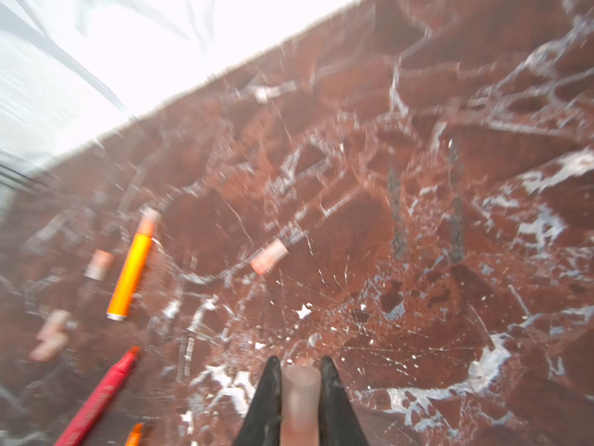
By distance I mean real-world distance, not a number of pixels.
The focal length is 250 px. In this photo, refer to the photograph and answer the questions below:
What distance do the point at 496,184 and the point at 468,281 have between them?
80 mm

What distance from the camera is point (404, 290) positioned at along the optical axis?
199 mm

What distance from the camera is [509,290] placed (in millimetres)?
174

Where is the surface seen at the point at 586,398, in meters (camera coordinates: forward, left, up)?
(0.143, -0.165, -0.094)

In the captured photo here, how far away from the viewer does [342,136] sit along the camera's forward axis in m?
0.28

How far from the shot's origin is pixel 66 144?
1.875ft

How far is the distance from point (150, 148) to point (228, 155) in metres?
0.18

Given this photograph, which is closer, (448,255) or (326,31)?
(448,255)

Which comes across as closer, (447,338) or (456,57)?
(447,338)

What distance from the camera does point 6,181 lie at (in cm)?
61.1

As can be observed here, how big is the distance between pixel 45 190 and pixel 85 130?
14.2 cm

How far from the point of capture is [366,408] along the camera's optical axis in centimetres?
17.9

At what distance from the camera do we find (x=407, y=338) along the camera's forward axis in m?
0.19

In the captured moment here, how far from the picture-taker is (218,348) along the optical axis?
9.42 inches

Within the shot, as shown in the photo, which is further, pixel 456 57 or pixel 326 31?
pixel 326 31

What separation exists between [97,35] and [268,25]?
282 mm

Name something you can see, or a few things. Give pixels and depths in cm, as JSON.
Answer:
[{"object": "pale pen cap", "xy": [299, 401], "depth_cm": 7.1}]

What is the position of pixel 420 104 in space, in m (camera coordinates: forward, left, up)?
(0.260, -0.127, 0.115)
